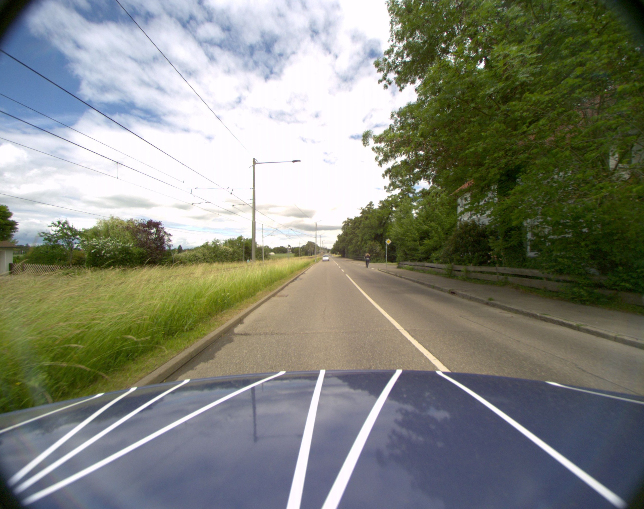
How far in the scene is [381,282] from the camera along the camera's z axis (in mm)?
12995

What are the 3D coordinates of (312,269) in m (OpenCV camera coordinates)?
(-1.20, 1.39, 25.31)

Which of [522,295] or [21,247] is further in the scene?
[21,247]

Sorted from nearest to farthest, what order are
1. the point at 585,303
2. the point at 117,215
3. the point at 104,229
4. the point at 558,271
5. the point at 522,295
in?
the point at 585,303, the point at 558,271, the point at 522,295, the point at 104,229, the point at 117,215

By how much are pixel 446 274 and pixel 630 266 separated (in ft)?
28.3

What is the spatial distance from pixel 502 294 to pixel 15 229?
2824 centimetres

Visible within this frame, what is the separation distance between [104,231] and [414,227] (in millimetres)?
64350

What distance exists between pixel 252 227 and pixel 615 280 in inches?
708

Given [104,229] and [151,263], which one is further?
[104,229]

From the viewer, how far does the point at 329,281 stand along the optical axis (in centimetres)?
1349

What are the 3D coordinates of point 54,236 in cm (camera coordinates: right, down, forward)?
(-2713, -205, 2280)

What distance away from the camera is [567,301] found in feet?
21.9

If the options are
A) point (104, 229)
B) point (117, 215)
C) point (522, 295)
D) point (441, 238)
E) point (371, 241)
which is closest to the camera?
point (522, 295)

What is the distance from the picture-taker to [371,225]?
50365 mm

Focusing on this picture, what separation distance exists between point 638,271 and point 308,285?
11019mm

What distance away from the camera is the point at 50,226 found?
2255cm

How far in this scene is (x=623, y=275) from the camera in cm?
567

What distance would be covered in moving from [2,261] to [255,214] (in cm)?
2364

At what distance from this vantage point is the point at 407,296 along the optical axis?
8.91 meters

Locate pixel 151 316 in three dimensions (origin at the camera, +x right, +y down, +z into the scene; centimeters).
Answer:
(-244, 85, 321)

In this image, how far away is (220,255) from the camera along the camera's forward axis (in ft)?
144

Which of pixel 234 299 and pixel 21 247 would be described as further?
pixel 21 247

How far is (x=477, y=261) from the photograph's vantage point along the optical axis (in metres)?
13.5
